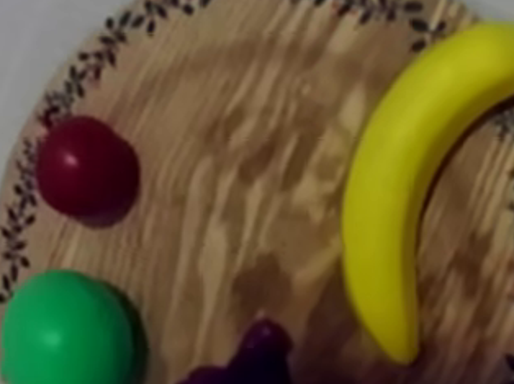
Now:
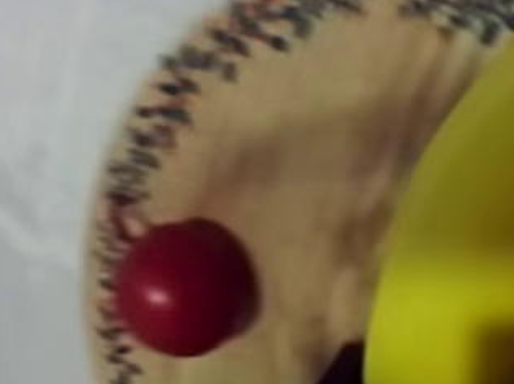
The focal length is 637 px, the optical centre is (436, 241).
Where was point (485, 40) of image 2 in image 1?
[316, 2]
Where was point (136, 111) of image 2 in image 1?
[78, 55]
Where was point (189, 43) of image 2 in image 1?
[129, 10]
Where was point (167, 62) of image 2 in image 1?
[109, 22]
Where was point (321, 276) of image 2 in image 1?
[187, 167]
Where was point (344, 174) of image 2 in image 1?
[215, 95]
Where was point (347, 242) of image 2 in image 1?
[209, 139]
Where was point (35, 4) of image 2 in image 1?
out of view
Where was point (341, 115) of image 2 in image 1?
[219, 56]
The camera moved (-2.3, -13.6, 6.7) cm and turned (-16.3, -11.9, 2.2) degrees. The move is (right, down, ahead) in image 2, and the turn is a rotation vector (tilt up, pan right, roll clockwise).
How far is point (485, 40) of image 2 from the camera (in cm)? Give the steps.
Match in image 1: (316, 2)
Lens distortion: too large to triangulate
Estimated depth: about 19.4 cm
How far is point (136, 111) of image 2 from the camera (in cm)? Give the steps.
Match in image 1: (78, 55)
Lens distortion: too large to triangulate
Estimated depth: about 23.9 cm
